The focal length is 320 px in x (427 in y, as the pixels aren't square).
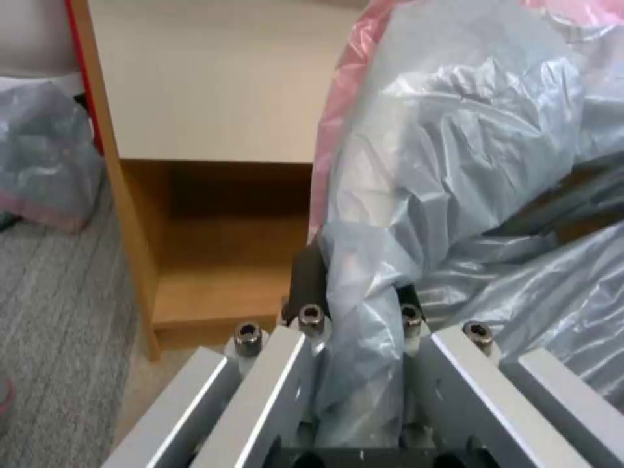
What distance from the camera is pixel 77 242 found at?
24.47 inches

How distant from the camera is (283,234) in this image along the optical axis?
62.9 cm

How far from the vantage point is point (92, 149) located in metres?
0.735

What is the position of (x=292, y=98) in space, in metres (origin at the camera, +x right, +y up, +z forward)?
(-0.022, 0.108, 0.342)

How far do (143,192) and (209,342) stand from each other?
0.205 meters

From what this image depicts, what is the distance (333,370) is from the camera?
97 millimetres

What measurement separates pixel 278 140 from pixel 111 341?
384 mm

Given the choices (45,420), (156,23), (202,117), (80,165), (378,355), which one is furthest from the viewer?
(80,165)

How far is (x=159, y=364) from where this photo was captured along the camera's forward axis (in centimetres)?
49.7

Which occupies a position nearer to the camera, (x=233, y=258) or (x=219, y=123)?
(x=219, y=123)

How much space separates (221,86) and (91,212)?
1.680 ft

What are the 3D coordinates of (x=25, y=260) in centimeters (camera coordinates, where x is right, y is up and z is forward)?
(-52.6, -3.9, 57.4)

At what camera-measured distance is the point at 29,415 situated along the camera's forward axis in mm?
427

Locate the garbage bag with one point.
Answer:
(422, 175)

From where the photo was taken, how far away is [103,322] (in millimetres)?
529

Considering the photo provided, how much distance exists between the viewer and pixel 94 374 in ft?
1.553

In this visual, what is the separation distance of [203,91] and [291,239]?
1.087 feet

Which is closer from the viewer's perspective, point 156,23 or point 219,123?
point 156,23
